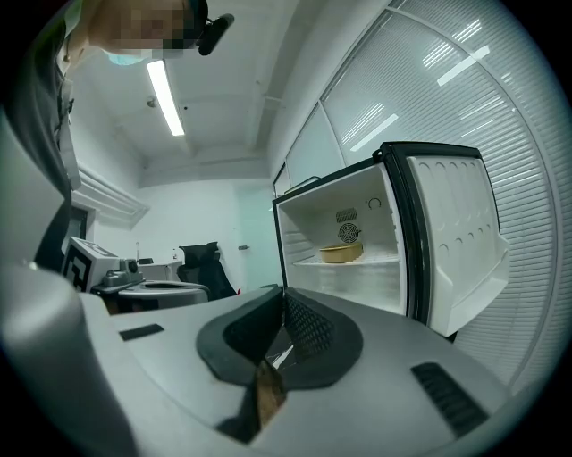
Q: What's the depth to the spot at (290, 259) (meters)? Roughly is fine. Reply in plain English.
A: Looking through the camera, the spot at (290, 259) is about 0.51 m away.
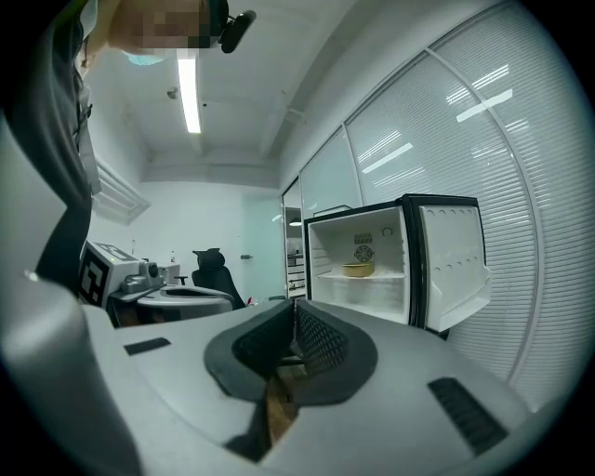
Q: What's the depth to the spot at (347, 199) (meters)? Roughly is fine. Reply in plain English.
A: Looking through the camera, the spot at (347, 199) is about 1.31 m away.
